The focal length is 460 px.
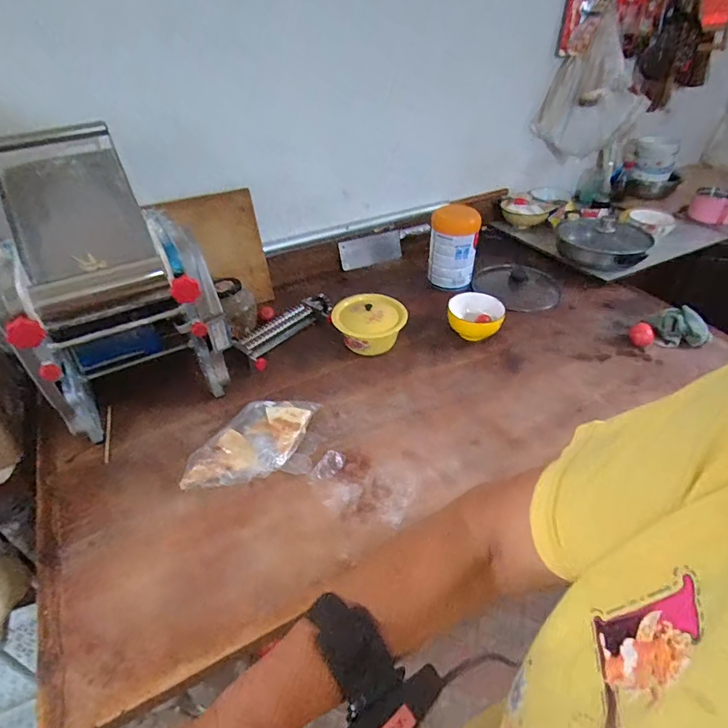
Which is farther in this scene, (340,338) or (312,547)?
(340,338)

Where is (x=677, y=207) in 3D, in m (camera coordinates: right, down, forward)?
(1.124, -0.561, 1.642)

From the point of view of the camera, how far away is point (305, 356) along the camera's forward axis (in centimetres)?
107.6

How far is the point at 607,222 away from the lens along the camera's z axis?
1.296m

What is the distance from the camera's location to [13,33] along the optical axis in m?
0.895

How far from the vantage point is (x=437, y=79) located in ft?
3.639

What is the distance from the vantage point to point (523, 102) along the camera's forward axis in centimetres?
121.9

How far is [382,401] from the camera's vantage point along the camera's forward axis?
97.8 centimetres

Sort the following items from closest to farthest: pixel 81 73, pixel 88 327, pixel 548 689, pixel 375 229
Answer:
pixel 548 689 < pixel 88 327 < pixel 81 73 < pixel 375 229

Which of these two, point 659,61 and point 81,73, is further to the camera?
point 659,61

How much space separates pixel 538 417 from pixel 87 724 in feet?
2.763

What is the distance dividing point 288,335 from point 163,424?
1.132 ft

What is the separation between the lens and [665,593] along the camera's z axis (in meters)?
0.211

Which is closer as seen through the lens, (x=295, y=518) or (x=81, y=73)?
(x=295, y=518)

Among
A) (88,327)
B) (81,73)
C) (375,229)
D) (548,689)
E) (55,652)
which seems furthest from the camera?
(375,229)

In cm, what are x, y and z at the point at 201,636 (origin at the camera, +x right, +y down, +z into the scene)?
(-22.7, 38.2, 64.1)

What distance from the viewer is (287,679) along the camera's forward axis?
0.278 metres

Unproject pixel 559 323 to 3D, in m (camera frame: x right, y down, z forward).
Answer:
(0.491, -0.103, 1.148)

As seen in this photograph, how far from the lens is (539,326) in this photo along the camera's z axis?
44.89 inches

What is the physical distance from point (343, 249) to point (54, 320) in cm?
79.7

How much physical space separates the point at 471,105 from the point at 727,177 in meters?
1.110

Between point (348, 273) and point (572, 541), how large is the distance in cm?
115.0

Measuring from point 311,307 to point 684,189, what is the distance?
142.0 centimetres
